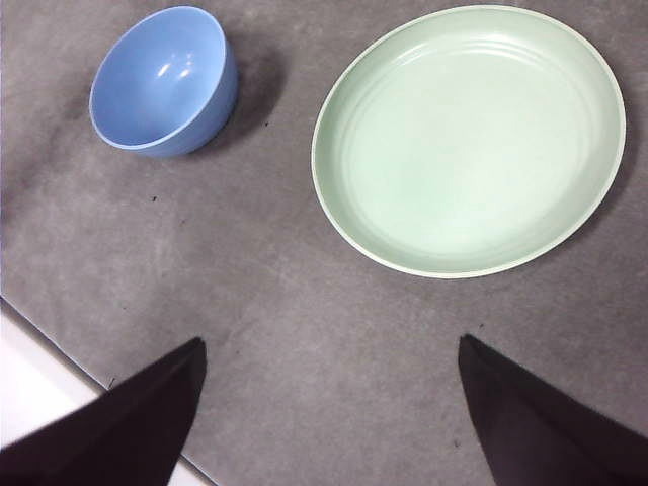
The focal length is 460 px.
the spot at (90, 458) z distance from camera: 7.4 cm
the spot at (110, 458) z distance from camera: 8.0 cm
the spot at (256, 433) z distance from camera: 31.4 cm
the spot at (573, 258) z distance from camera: 27.9 cm
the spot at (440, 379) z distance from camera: 28.5 cm
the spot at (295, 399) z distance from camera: 31.2 cm
